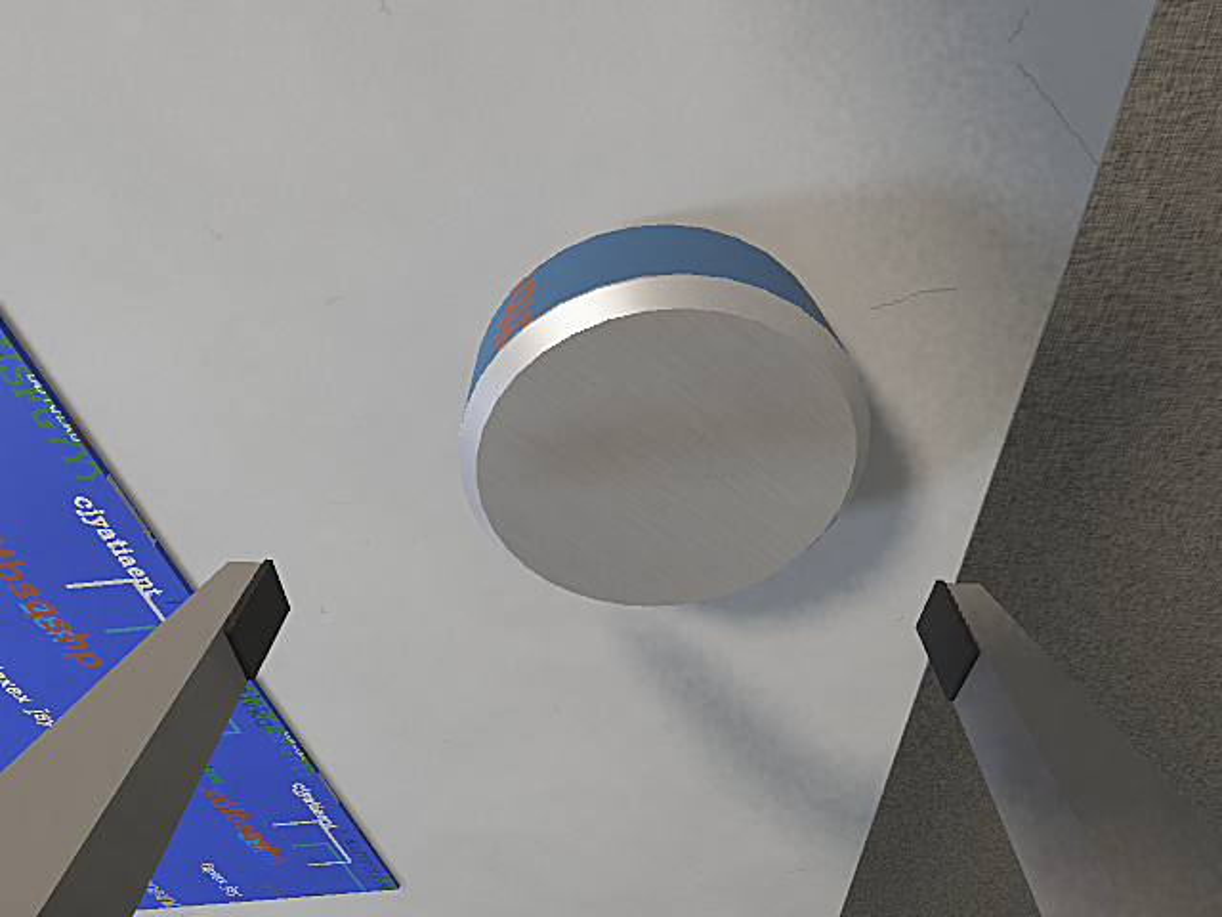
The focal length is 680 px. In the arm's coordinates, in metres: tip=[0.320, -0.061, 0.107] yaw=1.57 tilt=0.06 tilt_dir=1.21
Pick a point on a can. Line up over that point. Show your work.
Can: pixel (661, 419)
Spot straight below the gripper: (599, 476)
Error right in the picture ≈ 0.012 m
Error up in the picture ≈ 0.014 m
Picture right, in the arm's axes = (cos(yaw), sin(yaw)) = (cos(1.57), sin(1.57)) = (0.001, 1.000)
Picture up, in the arm's axes = (-sin(yaw), cos(yaw)) = (-1.000, 0.001)
Move = error right × picture right + error up × picture up = 0.012 × (0.001, 1.000) + 0.014 × (-1.000, 0.001) = (-0.014, 0.012) m
New position = tip + move = (0.320, -0.061) + (-0.014, 0.012) = (0.306, -0.049) m
Length of the move = √((-0.014)² + 0.012²) = 0.018 m
Lined up to begin with (within 0.02 m)? 0.018 < 0.02, so yes
